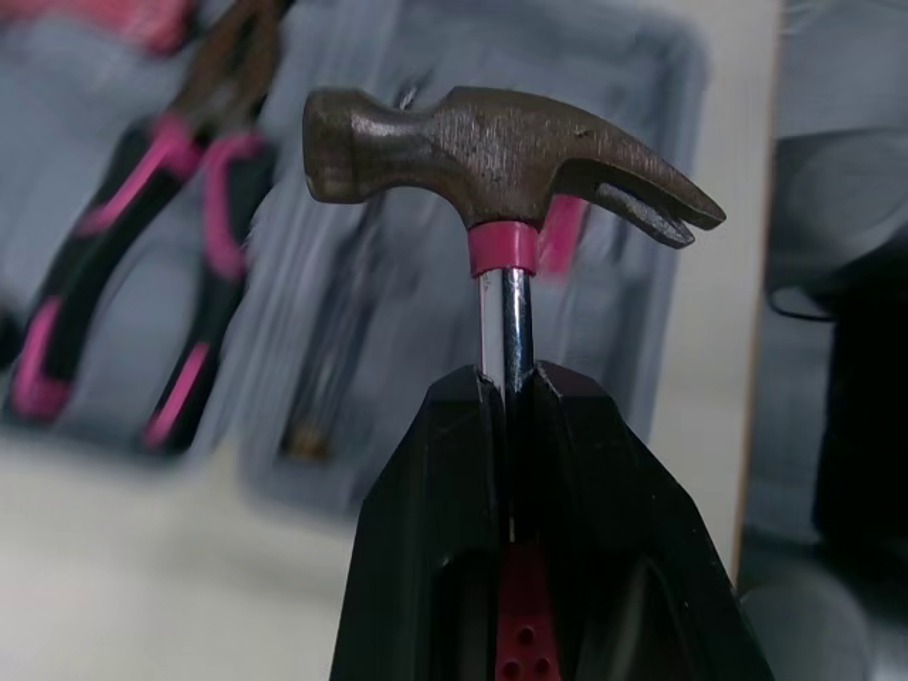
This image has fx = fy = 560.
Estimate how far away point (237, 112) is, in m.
0.18
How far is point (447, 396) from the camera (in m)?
0.08
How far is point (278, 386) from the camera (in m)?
0.16
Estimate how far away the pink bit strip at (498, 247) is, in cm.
10.2
